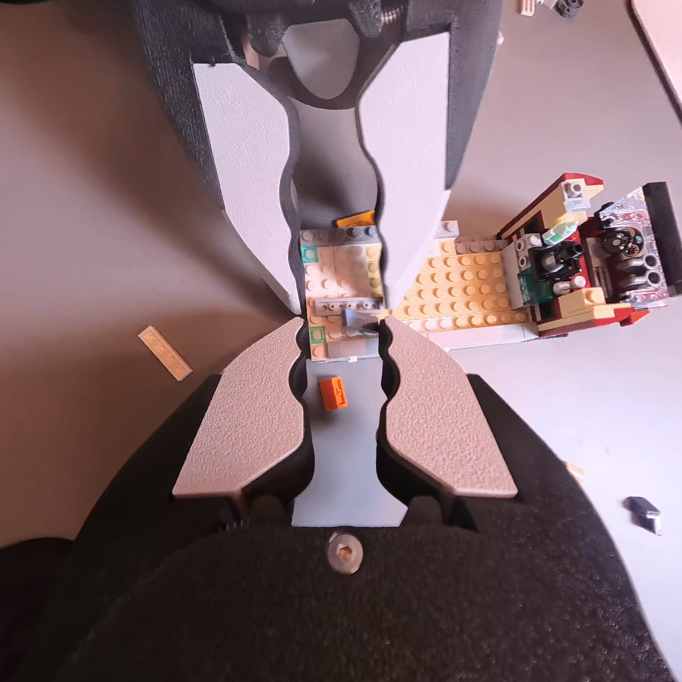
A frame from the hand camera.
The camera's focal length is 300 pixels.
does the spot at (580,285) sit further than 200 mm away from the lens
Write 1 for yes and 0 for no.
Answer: 0
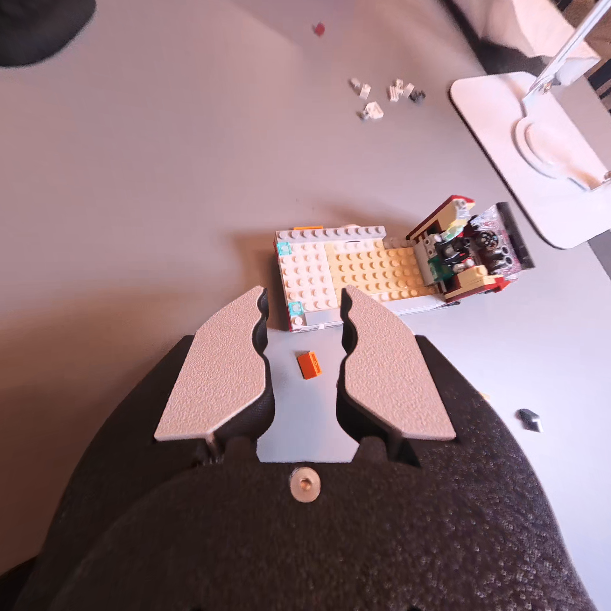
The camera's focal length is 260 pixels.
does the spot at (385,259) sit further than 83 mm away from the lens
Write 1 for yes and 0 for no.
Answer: 1
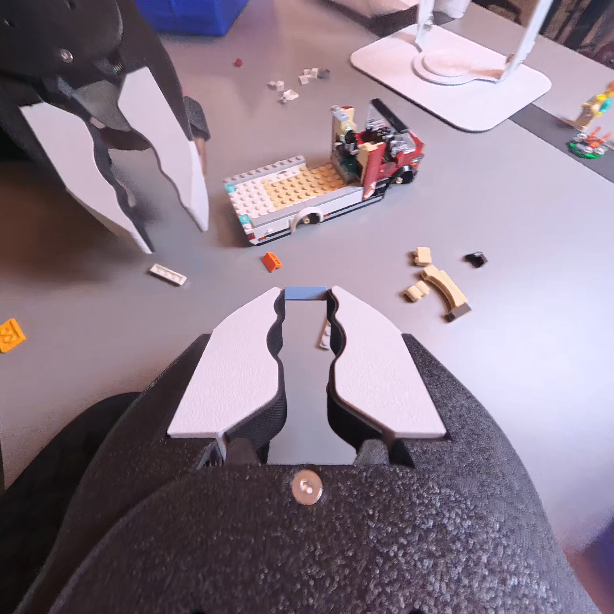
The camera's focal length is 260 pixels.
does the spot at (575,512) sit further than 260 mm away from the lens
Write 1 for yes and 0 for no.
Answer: 0
